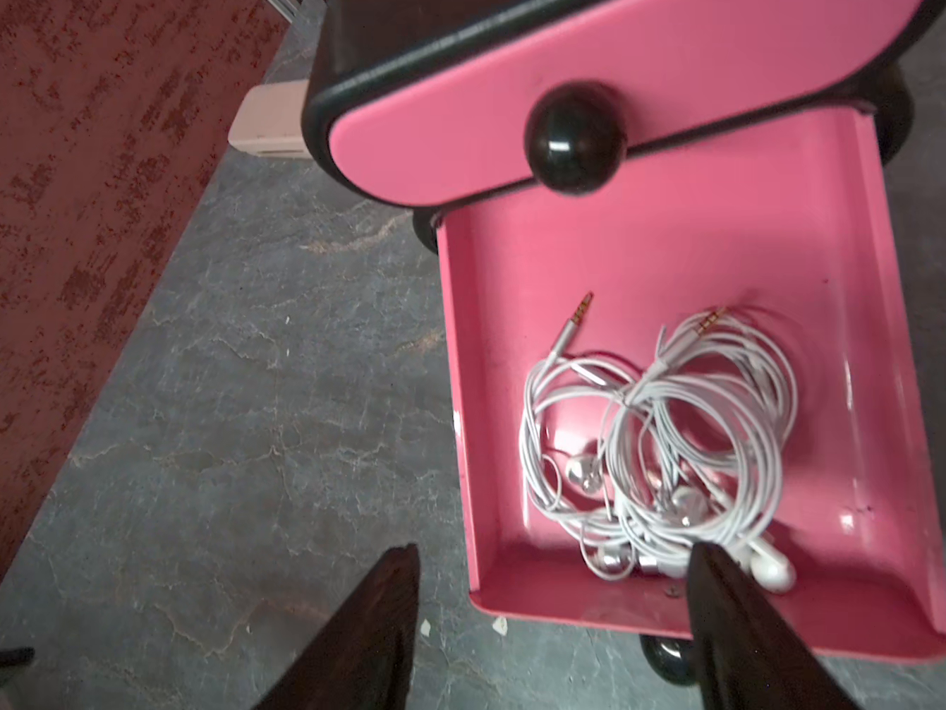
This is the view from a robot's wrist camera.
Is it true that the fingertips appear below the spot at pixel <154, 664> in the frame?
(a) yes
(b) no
(b)
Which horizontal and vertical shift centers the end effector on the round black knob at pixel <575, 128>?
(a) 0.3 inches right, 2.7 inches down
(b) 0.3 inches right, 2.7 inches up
(b)
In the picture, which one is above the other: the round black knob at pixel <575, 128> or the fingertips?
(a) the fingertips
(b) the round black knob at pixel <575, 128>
(b)
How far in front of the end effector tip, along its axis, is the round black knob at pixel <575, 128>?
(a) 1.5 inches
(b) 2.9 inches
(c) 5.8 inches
(b)
